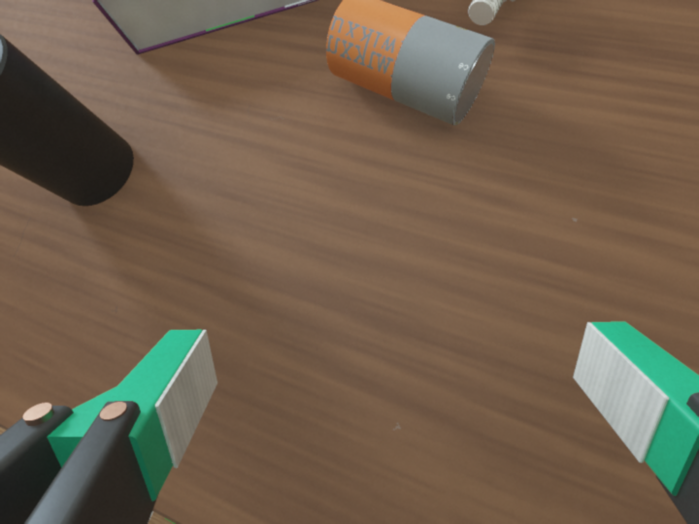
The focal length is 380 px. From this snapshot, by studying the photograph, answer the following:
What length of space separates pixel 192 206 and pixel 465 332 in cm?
13.0

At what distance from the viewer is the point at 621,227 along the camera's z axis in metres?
0.14

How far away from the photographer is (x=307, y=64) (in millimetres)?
189

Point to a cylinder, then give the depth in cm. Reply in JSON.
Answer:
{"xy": [56, 135], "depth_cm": 14.7}

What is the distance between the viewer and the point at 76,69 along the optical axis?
213 mm

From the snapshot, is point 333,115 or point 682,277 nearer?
point 682,277

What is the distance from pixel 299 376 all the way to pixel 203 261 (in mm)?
66

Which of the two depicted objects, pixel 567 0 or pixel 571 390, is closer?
pixel 571 390

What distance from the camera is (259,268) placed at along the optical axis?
0.16 meters

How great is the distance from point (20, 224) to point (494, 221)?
0.22 metres

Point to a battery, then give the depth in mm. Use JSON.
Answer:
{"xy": [409, 57], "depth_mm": 144}

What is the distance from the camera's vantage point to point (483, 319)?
139mm

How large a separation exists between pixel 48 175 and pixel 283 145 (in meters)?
0.10

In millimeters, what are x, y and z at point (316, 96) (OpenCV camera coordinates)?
(-16, -79, 182)

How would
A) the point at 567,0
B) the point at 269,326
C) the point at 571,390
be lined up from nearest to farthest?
the point at 571,390
the point at 269,326
the point at 567,0

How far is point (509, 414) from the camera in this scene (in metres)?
0.13

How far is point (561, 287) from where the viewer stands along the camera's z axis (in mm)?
139

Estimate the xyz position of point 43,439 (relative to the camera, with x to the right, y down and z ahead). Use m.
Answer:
(-0.058, 0.034, 0.072)

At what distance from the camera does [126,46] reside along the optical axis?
0.21 metres
